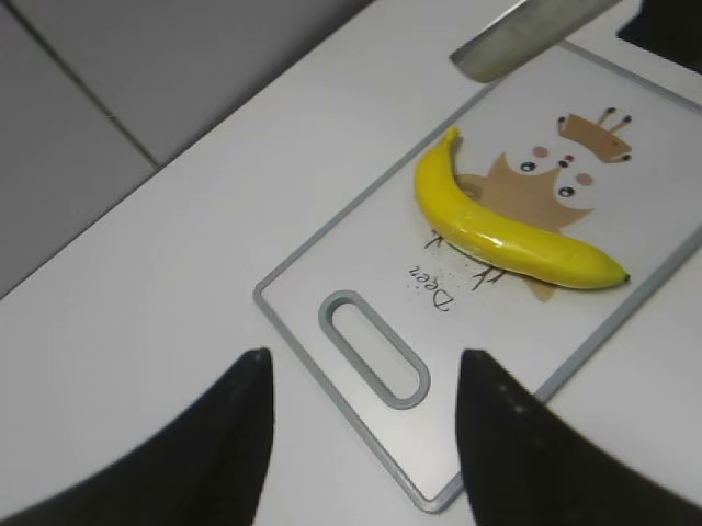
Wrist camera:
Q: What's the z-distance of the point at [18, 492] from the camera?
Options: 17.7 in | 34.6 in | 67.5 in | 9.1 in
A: 17.7 in
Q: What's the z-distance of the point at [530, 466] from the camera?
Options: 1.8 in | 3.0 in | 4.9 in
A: 3.0 in
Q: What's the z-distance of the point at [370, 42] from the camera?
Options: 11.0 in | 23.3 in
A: 23.3 in
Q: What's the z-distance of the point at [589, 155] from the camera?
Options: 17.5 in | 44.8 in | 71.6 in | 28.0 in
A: 17.5 in
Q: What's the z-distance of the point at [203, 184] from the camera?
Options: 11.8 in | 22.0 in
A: 22.0 in
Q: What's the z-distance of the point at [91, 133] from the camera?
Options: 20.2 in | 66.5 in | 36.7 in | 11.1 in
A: 20.2 in
